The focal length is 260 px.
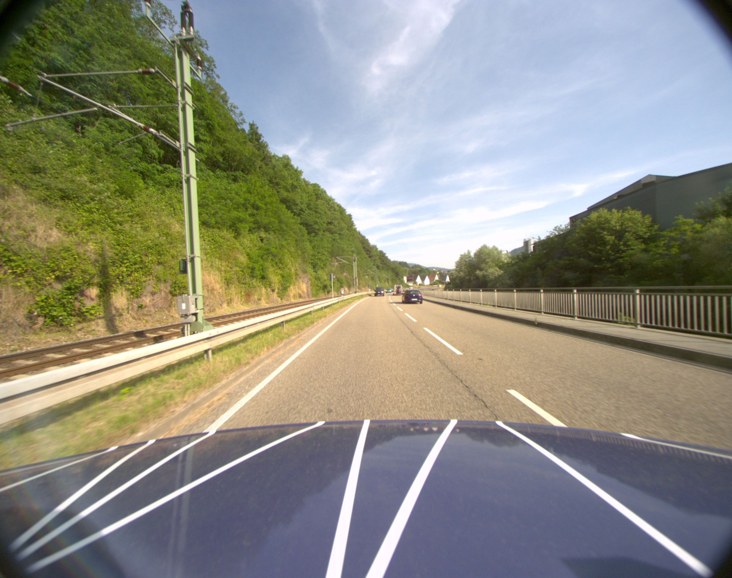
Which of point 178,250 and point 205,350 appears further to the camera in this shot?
point 178,250

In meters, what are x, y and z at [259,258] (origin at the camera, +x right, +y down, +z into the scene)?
(-11.41, -3.55, 27.19)

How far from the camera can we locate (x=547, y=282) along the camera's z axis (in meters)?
42.2

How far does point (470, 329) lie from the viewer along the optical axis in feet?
33.2

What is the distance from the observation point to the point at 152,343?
8.57m

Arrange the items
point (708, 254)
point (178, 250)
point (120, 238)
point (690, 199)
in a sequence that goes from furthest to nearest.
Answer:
point (690, 199)
point (708, 254)
point (178, 250)
point (120, 238)

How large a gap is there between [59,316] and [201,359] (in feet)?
36.8

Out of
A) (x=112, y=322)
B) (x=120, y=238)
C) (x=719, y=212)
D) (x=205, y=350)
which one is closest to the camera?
(x=205, y=350)

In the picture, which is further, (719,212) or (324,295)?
(324,295)

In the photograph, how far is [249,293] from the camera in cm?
2464

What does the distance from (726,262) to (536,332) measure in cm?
2616

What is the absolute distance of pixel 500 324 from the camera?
36.9 feet

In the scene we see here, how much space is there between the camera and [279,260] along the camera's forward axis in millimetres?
33919

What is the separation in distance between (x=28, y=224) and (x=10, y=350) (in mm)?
5236

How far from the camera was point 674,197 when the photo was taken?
113ft

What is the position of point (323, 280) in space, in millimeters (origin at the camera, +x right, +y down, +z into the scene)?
(-8740, -2275, 51005)

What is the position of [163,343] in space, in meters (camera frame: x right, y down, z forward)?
(-7.18, 1.82, 9.07)

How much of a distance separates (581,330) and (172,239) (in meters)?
22.3

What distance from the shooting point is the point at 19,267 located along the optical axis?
29.5 ft

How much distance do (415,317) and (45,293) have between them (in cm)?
1541

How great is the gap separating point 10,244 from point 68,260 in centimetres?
144

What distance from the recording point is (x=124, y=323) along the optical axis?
12.3m

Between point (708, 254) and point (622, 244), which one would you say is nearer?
point (708, 254)
